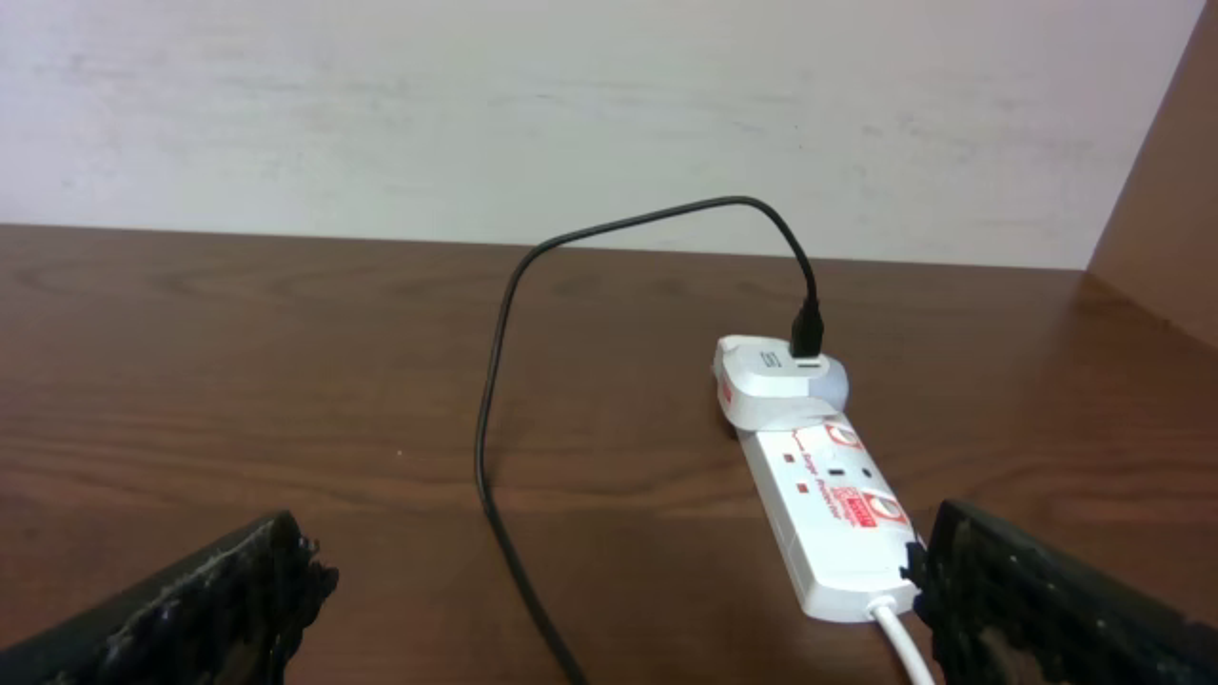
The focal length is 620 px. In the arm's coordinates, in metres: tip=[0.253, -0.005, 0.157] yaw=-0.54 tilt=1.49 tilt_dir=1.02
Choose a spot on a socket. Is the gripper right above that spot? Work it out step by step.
Socket: pixel (821, 497)
Where the gripper would land: below the picture
Offset right in the picture ≈ 0.111 m
Offset up in the picture ≈ 0.160 m
Picture right, in the arm's axes = (cos(yaw), sin(yaw)) = (cos(-0.54), sin(-0.54)) = (0.858, -0.514)
Picture up, in the arm's axes = (-sin(yaw), cos(yaw)) = (0.514, 0.858)
Move = offset right * picture right + offset up * picture up = 0.111 * (0.858, -0.514) + 0.160 * (0.514, 0.858) = (0.177, 0.080) m
Target = tip + move = (0.253, -0.005) + (0.177, 0.080) = (0.430, 0.075) m
Length of the move = sqrt(0.177^2 + 0.080^2) = 0.194 m
Lined up (within 0.02 m)? 0.194 >= 0.02, so no
